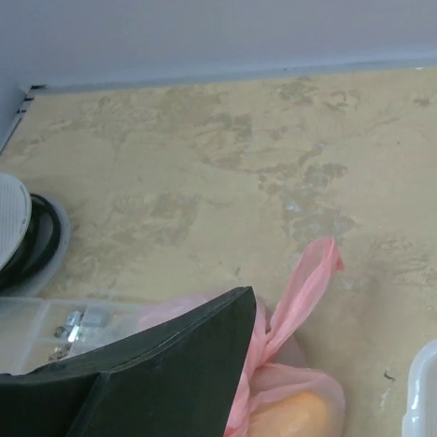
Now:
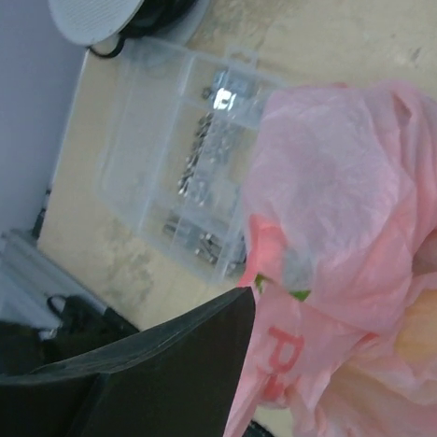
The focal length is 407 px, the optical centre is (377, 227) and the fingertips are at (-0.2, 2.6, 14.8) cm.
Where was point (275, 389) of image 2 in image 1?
out of view
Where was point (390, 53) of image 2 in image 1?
[220, 273]
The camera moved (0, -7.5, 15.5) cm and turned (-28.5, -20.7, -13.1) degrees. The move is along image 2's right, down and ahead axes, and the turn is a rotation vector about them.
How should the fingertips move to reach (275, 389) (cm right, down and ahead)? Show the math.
Same point in image 1: out of view, so can't triangulate
Estimated depth: about 18.0 cm
Right of the camera = (x - centre x) * depth / focal length = (275 - 377) * 18.0 / 407 = -4.5 cm
Down from the camera = (y - centre y) * depth / focal length = (389 - 227) * 18.0 / 407 = 7.2 cm
Offset = (right, down, depth) - fingertips = (-4.5, 7.2, 18.0) - (-0.2, 2.6, 14.8) = (-4.3, 4.6, 3.2) cm
Is that point where the fingertips would close? no
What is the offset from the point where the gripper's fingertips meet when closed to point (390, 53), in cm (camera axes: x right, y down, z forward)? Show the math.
Same point in image 1: (220, 273)
Lens distortion: small
Corrected for the turn = (220, 273) rotated by (28.5, 20.7, 13.1) degrees = (387, 44)
Parallax in y = 44 - 53 = -9 px, too small to triangulate
Estimated depth: about 34.6 cm
Right of the camera = (x - centre x) * depth / focal length = (390 - 377) * 34.6 / 407 = 1.1 cm
Down from the camera = (y - centre y) * depth / focal length = (53 - 227) * 34.6 / 407 = -14.8 cm
Offset = (right, down, depth) - fingertips = (1.1, -14.8, 34.6) - (-0.2, 2.6, 14.8) = (1.3, -17.4, 19.8) cm
Is that point where the fingertips would close? no
